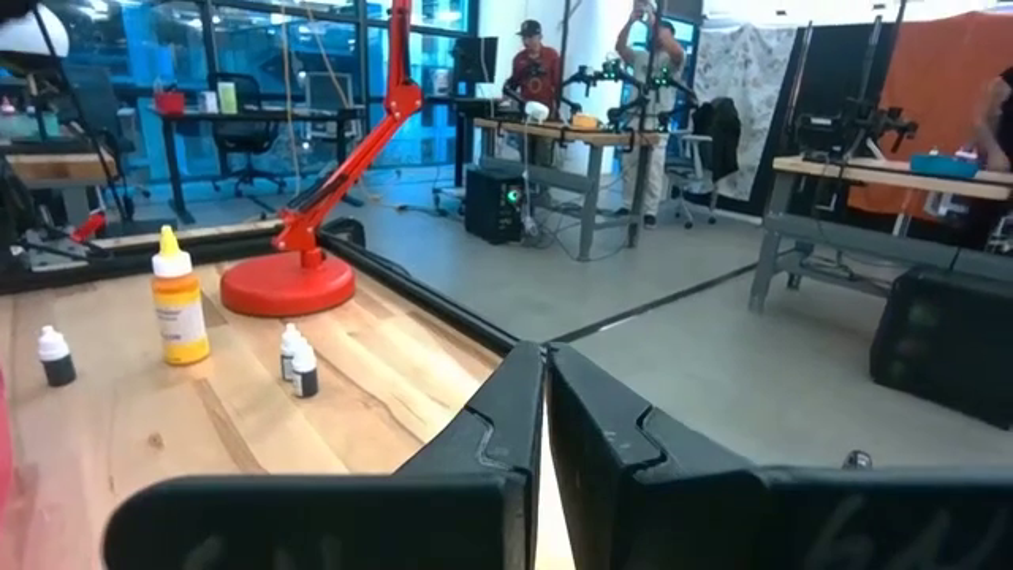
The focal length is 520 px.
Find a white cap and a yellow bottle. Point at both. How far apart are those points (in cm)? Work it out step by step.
White cap: pixel (54, 349), depth: about 40.1 cm
Yellow bottle: pixel (174, 284), depth: about 42.6 cm
Gap across the image: about 9.4 cm
Depth gap = 42.6 - 40.1 = 2.5 cm
Straight-line distance = sqrt(gap across the image^2 + depth gap^2) = sqrt(9.4^2 + 2.5^2) = 9.7 cm
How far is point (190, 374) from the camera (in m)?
0.435
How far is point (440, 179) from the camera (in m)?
4.475
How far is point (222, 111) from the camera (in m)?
3.294
